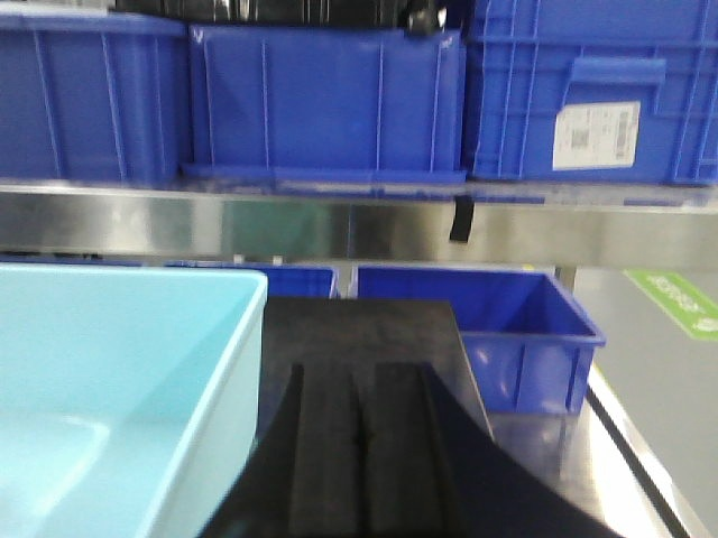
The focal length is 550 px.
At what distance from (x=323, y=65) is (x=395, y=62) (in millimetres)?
85

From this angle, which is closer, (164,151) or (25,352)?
(25,352)

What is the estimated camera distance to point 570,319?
3.911 feet

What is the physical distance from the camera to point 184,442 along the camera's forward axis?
19.8 cm

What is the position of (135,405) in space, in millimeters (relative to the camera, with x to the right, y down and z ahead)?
(-146, 101, 366)

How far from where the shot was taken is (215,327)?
35.1cm

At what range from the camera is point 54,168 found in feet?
1.915

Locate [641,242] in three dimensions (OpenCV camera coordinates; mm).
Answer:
(271, -8, 537)

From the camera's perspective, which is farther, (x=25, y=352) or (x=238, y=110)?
(x=238, y=110)

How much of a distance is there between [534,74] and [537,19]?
61mm

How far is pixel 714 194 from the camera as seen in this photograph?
67.8 centimetres

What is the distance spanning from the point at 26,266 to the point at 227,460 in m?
0.183

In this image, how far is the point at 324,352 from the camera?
1.550 ft

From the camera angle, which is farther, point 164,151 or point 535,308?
point 535,308

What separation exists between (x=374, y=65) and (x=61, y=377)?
1.560 ft

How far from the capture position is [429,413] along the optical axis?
0.316ft

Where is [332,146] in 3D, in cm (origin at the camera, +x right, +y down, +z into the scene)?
(-3.2, -13.0, 68.8)

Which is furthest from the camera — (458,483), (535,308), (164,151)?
(535,308)

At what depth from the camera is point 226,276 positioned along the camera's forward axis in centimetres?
34.2

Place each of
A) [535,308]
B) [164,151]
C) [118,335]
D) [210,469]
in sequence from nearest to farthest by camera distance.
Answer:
[210,469] < [118,335] < [164,151] < [535,308]

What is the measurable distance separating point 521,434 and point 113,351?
987 mm

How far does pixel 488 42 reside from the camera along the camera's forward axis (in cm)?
66.2

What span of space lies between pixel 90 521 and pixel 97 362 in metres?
0.101
